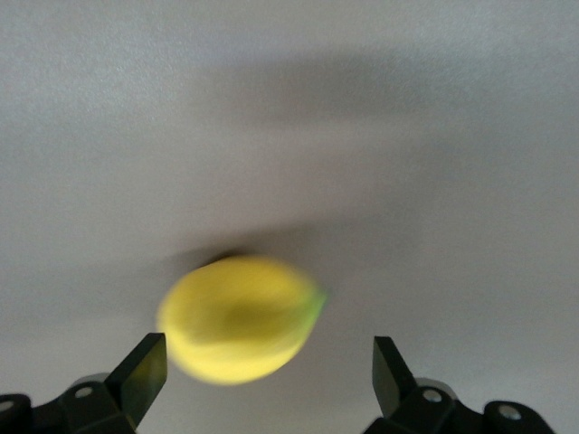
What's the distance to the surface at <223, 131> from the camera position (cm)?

18.7

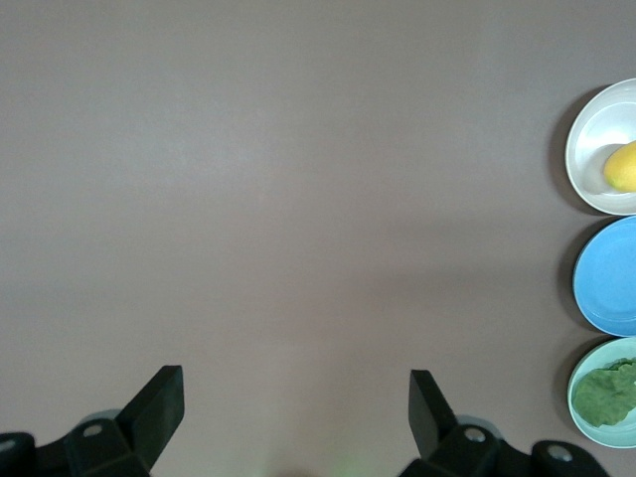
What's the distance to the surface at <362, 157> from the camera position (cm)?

59.3

